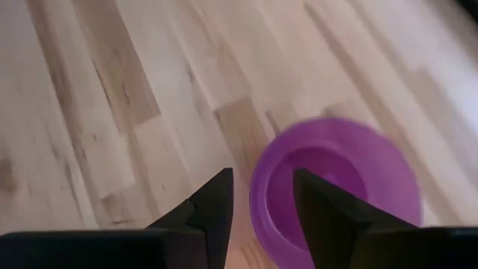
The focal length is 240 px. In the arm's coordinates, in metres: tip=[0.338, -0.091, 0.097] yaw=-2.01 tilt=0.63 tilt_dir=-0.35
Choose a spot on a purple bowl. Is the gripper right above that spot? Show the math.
Purple bowl: at (331, 146)
Going straight down, the gripper lands at: (262, 189)
Error right in the image ≈ 0.063 m
Error up in the image ≈ 0.038 m
Image right, in the arm's axes = (cos(yaw), sin(yaw)) = (cos(-2.01), sin(-2.01)) = (-0.425, -0.905)
Image up, in the arm's axes = (-sin(yaw), cos(yaw)) = (0.905, -0.425)
Move = error right * image right + error up * image up = 0.063 * (-0.425, -0.905) + 0.038 * (0.905, -0.425) = (0.008, -0.073) m
New position = tip + move = (0.338, -0.091) + (0.008, -0.073) = (0.346, -0.164) m
Length of the move = sqrt(0.008^2 + (-0.073)^2) = 0.073 m
Lined up (within 0.02 m)? 0.073 >= 0.02, so no
